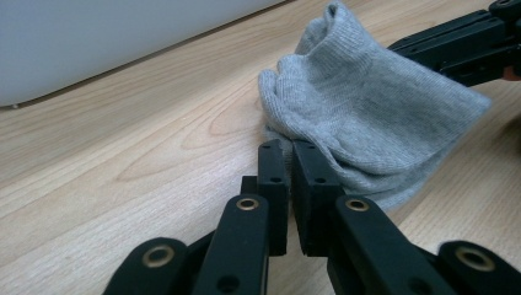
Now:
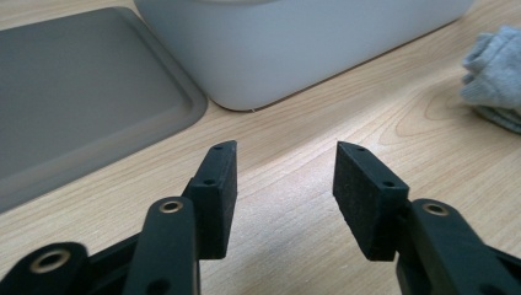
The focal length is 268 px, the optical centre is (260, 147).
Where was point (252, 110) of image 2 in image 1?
[14, 105]
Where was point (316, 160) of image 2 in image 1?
[81, 178]
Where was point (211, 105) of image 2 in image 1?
out of view
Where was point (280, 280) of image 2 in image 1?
out of view
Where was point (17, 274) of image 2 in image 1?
on the gripper
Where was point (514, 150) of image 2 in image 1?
hidden
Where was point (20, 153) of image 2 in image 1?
out of view
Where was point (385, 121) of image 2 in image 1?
[200, 114]
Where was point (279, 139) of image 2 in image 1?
[40, 149]
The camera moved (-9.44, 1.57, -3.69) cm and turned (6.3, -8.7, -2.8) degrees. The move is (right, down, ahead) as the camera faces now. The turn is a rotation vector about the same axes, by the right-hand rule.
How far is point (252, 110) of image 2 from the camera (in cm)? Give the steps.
In image 1: (14, 105)
Lens distortion: small
With the camera's turn undone = (14, 105) rotated by (-6.3, 8.7, 2.8) degrees = (84, 128)
Parallax in x = 84 - 252 = -168 px
Pixels from centre = 84 - 260 = -176 px
Depth = (focal length · move right - pixels from centre · move ahead) / parallax = (268 · (-9.44) - (-176) · (-3.69)) / (-168) = (-2529.92 - 649.44) / (-168) = -3179.36 / (-168) = 18.9 cm
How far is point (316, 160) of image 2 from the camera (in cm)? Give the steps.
In image 1: (81, 178)
Lens distortion: small
With the camera's turn undone = (81, 178) rotated by (-6.3, 8.7, 2.8) degrees = (131, 197)
Parallax in x = 131 - 316 = -185 px
Pixels from centre = 131 - 260 = -129 px
Depth = (focal length · move right - pixels from centre · move ahead) / parallax = (268 · (-9.44) - (-129) · (-3.69)) / (-185) = (-2529.92 - 476.01) / (-185) = -3005.93 / (-185) = 16.2 cm
